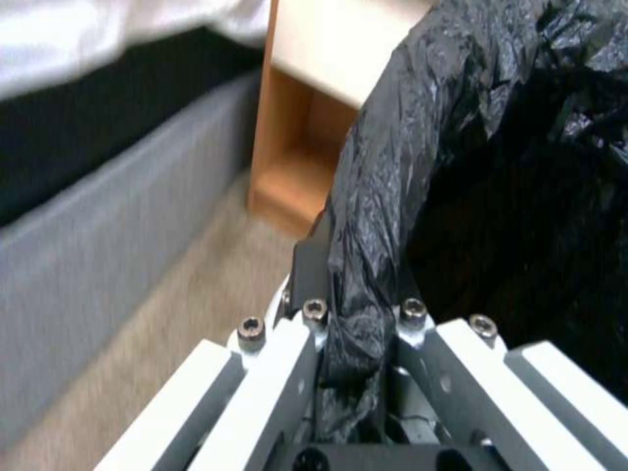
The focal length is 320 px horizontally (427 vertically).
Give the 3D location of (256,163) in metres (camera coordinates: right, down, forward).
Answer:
(-0.119, -0.112, 0.680)

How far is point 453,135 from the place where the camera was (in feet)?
0.44

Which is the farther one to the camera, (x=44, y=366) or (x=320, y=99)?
(x=320, y=99)

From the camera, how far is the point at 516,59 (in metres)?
0.14

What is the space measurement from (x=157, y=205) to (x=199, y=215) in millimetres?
151

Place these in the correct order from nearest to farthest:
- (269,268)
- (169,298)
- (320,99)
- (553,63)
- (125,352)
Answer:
(553,63), (125,352), (169,298), (269,268), (320,99)

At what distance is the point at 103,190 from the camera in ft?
1.35

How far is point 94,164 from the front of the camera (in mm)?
412

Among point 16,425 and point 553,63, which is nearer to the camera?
point 553,63

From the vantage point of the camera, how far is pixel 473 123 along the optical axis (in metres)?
0.14

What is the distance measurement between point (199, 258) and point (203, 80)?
0.832 feet

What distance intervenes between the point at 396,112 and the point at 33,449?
51.1cm

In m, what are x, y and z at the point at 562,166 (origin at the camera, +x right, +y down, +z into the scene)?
(0.132, -0.027, 0.168)

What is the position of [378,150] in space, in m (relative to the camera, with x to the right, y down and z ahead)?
(0.022, -0.021, 0.109)

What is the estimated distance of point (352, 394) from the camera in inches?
3.58

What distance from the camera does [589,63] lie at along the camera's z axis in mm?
140

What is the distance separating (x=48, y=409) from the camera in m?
0.41

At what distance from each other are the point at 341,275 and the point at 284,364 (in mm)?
28

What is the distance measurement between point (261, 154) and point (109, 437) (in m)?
0.45

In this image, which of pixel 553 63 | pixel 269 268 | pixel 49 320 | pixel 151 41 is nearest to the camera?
pixel 553 63

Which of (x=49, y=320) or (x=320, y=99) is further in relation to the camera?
(x=320, y=99)

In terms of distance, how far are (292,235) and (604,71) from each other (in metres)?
0.62

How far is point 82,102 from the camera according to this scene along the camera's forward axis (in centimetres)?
36.5
